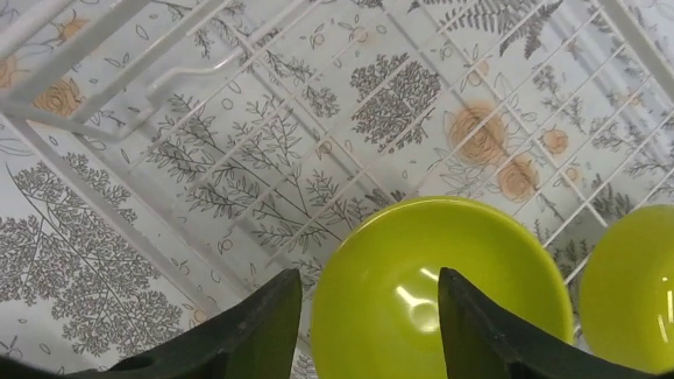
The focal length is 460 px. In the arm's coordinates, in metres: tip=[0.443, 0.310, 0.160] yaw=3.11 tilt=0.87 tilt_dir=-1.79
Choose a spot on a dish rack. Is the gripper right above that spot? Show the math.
Dish rack: pixel (338, 77)
Spot straight below the gripper: (344, 261)
Gap right in the image ≈ 0.009 m
Gap up in the image ≈ 0.103 m
Image right, in the arm's axes = (cos(yaw), sin(yaw)) = (cos(3.11), sin(3.11)) = (-1.000, 0.032)
Image up, in the arm's axes = (-sin(yaw), cos(yaw)) = (-0.032, -1.000)
Move = gap right * image right + gap up * image up = 0.009 * (-1.000, 0.032) + 0.103 * (-0.032, -1.000) = (-0.012, -0.103) m
New position = tip + move = (0.443, 0.310) + (-0.012, -0.103) = (0.431, 0.207) m
Distance to move = sqrt((-0.012)^2 + (-0.103)^2) = 0.104 m
Lined up (within 0.02 m)? 0.104 >= 0.02, so no
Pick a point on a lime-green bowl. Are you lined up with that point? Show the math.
Lime-green bowl: pixel (376, 342)
Spot straight below the gripper: (344, 261)
Gap right in the image ≈ 0.018 m
Gap up in the image ≈ -0.041 m
Image right, in the arm's axes = (cos(yaw), sin(yaw)) = (cos(3.11), sin(3.11)) = (-1.000, 0.032)
Image up, in the arm's axes = (-sin(yaw), cos(yaw)) = (-0.032, -1.000)
Move = gap right * image right + gap up * image up = 0.018 * (-1.000, 0.032) + (-0.041) * (-0.032, -1.000) = (-0.017, 0.042) m
New position = tip + move = (0.443, 0.310) + (-0.017, 0.042) = (0.426, 0.352) m
Distance to move = sqrt((-0.017)^2 + 0.042^2) = 0.045 m
Lined up (within 0.02 m)? 0.045 >= 0.02, so no
